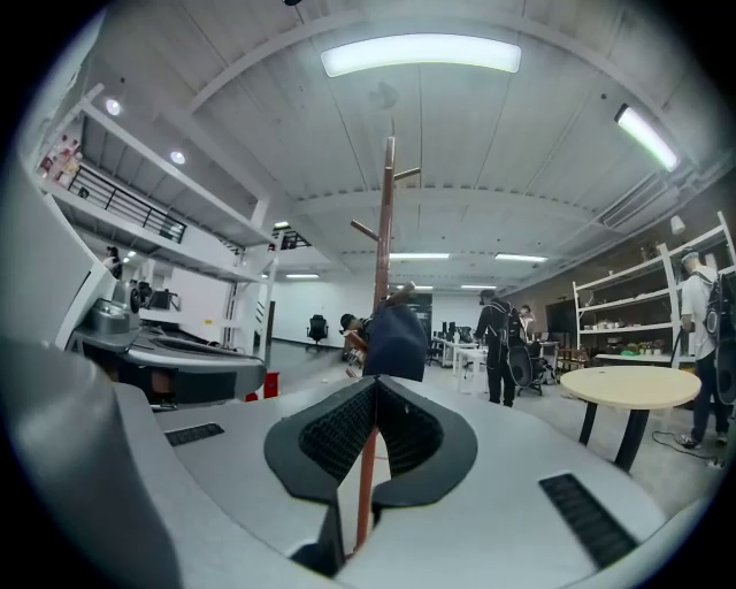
**Is it the case that the spot at (300, 290) lies farther from the camera than the spot at (478, 265)? (Y/N)**
Y

**What is the direct line distance between the spot at (300, 290) and the spot at (290, 154)?**
363 cm

**I'm trying to figure out how much farther back the spot at (441, 235) is than the spot at (277, 249). Any idea?**
154 cm

**quick q: the spot at (304, 170) farther from cam than the spot at (290, 154)? (Y/N)**
Y

**Say the depth of the spot at (492, 387).**
171 cm

